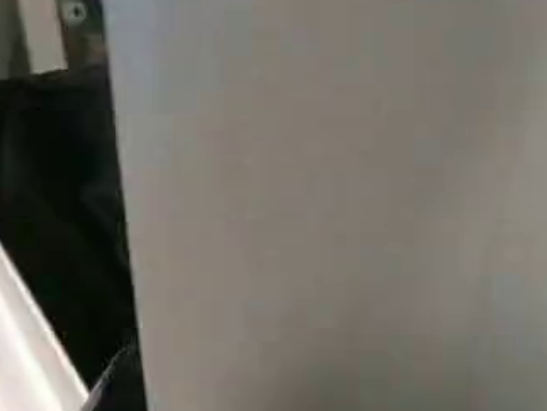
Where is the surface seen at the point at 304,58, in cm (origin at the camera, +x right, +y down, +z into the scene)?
(0.2, -1.0, 4.6)

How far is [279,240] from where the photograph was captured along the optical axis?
0.050 meters

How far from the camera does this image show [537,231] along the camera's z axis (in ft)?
0.156

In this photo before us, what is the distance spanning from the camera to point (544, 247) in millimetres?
48

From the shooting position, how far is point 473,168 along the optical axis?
1.84 inches

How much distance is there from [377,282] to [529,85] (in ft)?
0.055

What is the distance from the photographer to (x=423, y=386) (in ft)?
0.169

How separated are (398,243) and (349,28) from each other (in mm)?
15

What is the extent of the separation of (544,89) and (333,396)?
1.07 inches

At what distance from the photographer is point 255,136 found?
0.048 meters

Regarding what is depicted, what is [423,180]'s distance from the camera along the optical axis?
0.047 m

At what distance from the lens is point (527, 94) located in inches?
1.79

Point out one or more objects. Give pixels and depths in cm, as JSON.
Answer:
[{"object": "leg", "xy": [413, 255], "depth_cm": 4.9}]

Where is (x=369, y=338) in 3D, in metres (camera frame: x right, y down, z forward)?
(0.007, 0.010, 0.051)
